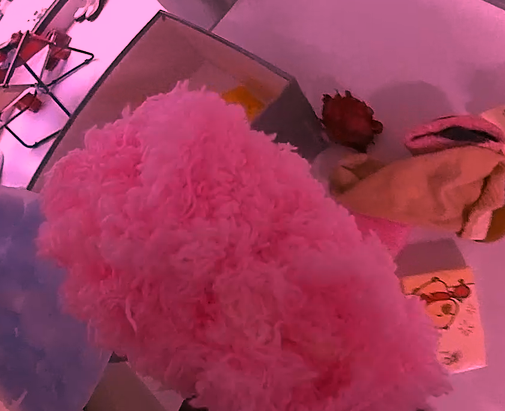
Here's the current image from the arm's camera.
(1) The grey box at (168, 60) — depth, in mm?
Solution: approx. 383 mm
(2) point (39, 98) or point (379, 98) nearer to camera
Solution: point (379, 98)
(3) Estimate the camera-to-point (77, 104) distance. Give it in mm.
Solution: approx. 1567 mm
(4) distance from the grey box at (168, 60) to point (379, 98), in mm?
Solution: approx. 228 mm
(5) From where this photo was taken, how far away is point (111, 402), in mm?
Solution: approx. 668 mm
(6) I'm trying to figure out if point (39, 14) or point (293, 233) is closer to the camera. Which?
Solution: point (293, 233)
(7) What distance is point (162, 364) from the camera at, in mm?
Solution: approx. 85 mm
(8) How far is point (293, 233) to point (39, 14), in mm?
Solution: approx. 2687 mm
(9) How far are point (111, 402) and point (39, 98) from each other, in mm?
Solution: approx. 1780 mm
